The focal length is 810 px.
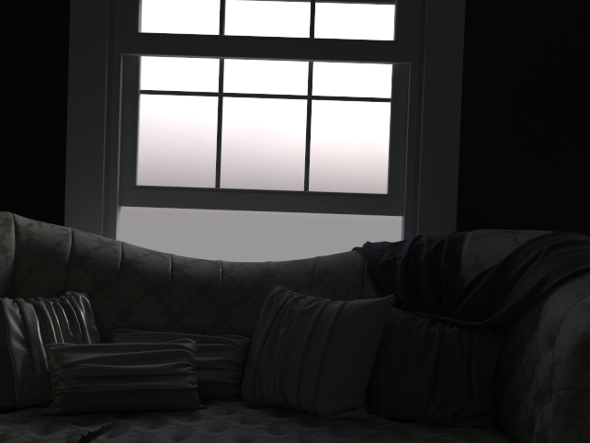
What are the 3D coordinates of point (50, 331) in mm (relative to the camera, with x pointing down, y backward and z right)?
(399, -2945, -890)

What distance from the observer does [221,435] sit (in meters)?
2.56

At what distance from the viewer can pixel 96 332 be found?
3125 millimetres

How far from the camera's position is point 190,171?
3.94 meters

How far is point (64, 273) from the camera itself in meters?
3.25

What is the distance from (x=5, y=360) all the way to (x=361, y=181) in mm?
1860

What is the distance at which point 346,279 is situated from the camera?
3.29 m

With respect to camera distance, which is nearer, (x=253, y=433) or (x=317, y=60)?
(x=253, y=433)

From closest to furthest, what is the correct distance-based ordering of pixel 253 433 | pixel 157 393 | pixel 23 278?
pixel 253 433 < pixel 157 393 < pixel 23 278

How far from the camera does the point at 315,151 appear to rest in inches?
155

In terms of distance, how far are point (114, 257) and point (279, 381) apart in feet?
3.00

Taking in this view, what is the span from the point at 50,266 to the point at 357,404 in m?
1.34

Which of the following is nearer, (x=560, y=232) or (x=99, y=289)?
(x=560, y=232)

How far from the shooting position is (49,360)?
281 centimetres

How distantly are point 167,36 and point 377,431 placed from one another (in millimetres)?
2156

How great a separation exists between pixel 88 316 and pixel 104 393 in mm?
472

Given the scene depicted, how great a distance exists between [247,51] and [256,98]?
0.23 m

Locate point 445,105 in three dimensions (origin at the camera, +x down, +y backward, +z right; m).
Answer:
(-0.54, -3.81, 0.70)

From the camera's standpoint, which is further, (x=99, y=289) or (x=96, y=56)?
(x=96, y=56)

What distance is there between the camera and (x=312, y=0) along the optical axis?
3.87 meters

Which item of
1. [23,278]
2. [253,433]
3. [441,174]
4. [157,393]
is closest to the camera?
[253,433]

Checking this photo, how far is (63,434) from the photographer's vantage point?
98.7 inches

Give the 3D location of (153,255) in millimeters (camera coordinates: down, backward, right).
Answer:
(145, -3412, -596)
